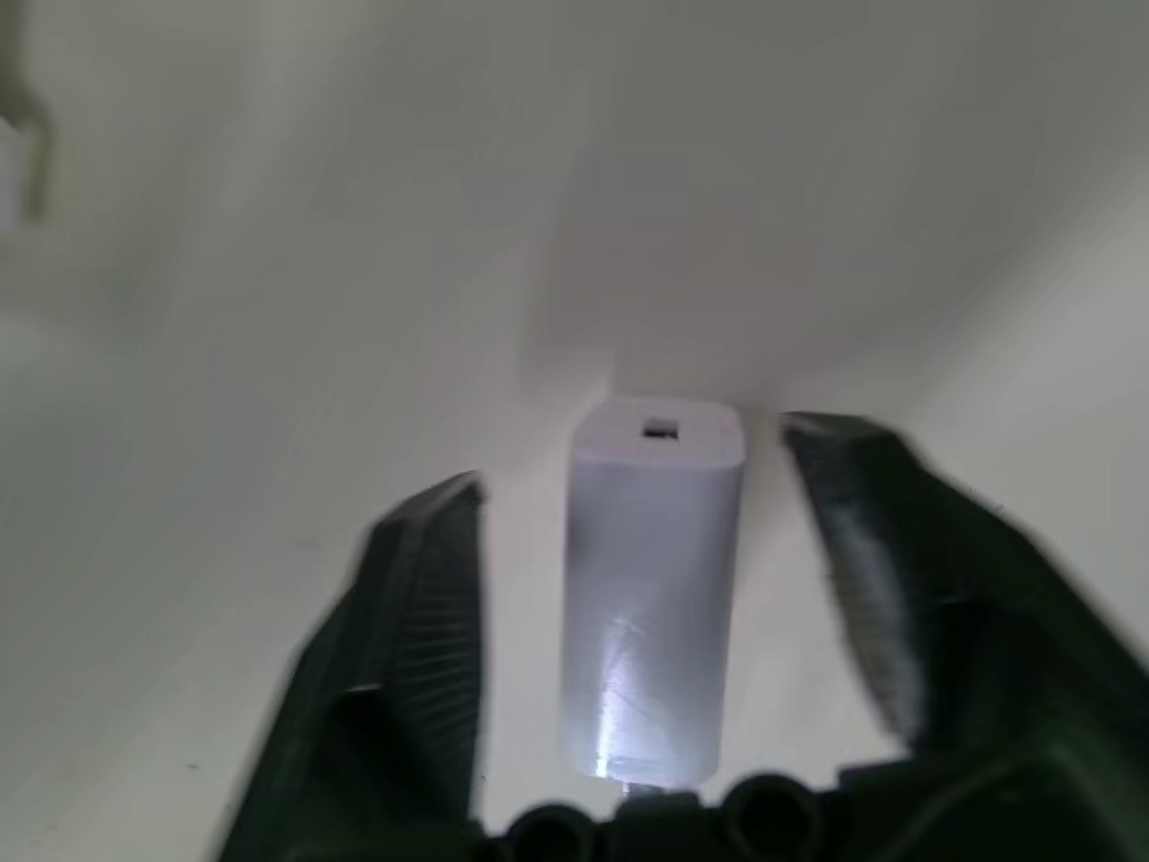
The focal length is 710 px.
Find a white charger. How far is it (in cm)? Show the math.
Position in the image: (656, 582)
Endpoints: (564, 584), (732, 599)
Apparent span = √((732 − 564)² + (599 − 584)²) = 169 px
True span ≈ 2.3 cm
Distance = focal length × true span ÷ apparent span = 710 × 2.3 ÷ 169 = 9.7 cm
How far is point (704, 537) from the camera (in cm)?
9.4
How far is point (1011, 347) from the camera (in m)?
0.107
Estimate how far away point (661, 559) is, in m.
0.095
